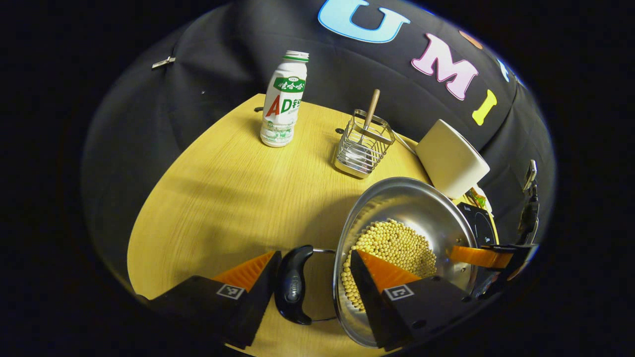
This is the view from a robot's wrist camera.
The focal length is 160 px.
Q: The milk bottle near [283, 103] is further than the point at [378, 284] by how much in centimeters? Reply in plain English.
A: 13.3 centimeters, approximately.
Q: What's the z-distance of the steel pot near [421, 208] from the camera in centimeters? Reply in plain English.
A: Roughly 22.6 centimeters from the viewpoint.
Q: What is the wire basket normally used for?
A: It is normally used for holding utensils or other small items.
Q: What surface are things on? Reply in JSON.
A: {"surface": "light wooden table"}
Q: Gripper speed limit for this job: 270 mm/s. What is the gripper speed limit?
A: The gripper speed limit is 270 mm/s.
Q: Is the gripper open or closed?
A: The gripper is open, with a gap between its two fingers.
